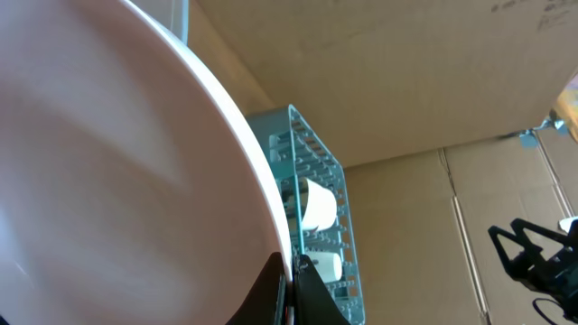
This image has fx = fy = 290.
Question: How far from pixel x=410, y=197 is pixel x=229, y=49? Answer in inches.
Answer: approx. 33.1 inches

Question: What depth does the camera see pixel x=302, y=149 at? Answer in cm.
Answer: approx. 80.2 centimeters

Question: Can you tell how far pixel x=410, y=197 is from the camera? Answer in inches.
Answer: approx. 43.6 inches

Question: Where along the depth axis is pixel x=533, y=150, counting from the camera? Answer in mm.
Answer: approx. 1013 millimeters

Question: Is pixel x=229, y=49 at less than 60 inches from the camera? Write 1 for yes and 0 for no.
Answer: 1

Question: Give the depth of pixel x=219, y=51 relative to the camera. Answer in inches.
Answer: approx. 23.6 inches

